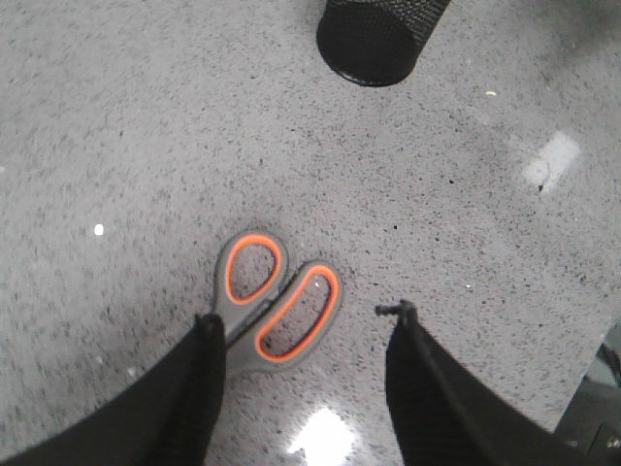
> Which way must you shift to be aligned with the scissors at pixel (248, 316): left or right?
Easy: left.
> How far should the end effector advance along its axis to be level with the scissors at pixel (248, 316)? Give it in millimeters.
Estimated 138 millimeters.
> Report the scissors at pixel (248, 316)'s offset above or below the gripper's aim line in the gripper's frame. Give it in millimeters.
It's 78 millimeters down in the gripper's frame.
